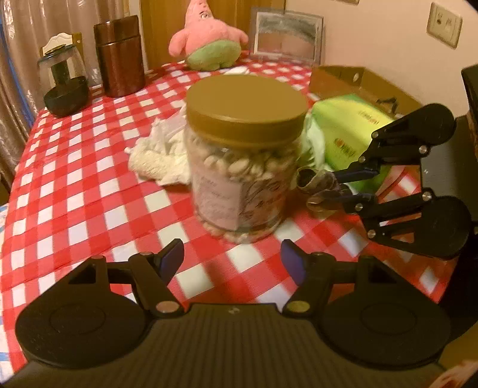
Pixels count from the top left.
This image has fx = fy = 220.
Panning a tight window horizontally from the brown canister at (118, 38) toward the pink starfish plush: is that a pan to the right or left?
Answer:
right
Which side edge, right or left, would the brown canister leave the frame through if it took the longest horizontal path out?
Answer:
right
Sorting objects by depth in ascending order, with depth measured from the camera, which comes first, the jar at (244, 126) or the pink starfish plush?
Answer:
the jar
Using the usual image convention with the origin at the top-left corner, which has a greater row index: the pink starfish plush or the jar?
Answer:
the jar
